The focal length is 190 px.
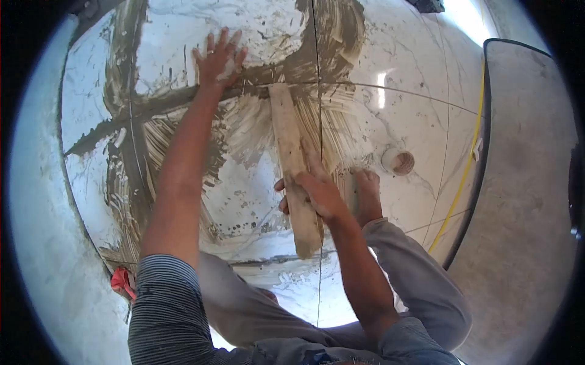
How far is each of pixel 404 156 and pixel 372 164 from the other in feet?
0.39

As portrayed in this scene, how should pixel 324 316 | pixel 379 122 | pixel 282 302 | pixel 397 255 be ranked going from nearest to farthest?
pixel 397 255, pixel 379 122, pixel 282 302, pixel 324 316

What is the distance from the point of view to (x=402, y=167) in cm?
50.8

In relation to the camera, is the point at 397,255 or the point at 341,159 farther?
the point at 341,159

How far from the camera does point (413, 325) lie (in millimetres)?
188

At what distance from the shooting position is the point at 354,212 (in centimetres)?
53.1

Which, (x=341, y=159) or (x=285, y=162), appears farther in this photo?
(x=341, y=159)

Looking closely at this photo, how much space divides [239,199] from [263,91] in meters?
0.28

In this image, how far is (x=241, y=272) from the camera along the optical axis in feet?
1.93

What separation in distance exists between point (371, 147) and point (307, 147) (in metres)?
0.24

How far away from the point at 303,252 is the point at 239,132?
0.984 feet

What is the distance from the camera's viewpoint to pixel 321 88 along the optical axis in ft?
1.30

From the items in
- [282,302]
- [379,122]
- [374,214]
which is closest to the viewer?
[379,122]

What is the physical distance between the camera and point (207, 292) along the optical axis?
366 millimetres

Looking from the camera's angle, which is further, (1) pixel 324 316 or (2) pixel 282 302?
(1) pixel 324 316

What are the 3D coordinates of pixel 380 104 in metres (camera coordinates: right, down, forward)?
(0.224, -0.232, 0.430)

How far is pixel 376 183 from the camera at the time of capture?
48.4 centimetres

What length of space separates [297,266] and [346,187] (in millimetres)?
316

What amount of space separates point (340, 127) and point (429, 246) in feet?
2.47

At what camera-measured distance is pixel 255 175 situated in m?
0.46

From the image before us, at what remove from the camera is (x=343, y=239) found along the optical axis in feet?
1.00

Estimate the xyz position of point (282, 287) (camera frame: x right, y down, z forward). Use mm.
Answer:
(-56, 360, 630)

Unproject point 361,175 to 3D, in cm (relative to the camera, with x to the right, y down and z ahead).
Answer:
(16.7, -4.0, 47.2)
